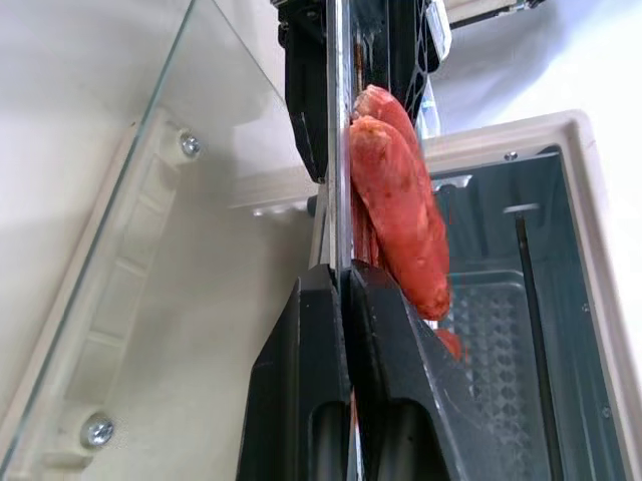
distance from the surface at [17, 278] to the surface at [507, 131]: 26 centimeters
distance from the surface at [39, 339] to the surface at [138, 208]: 7 centimeters
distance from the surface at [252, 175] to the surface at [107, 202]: 12 centimeters
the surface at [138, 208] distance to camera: 19 centimeters
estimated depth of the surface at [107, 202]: 17 centimeters
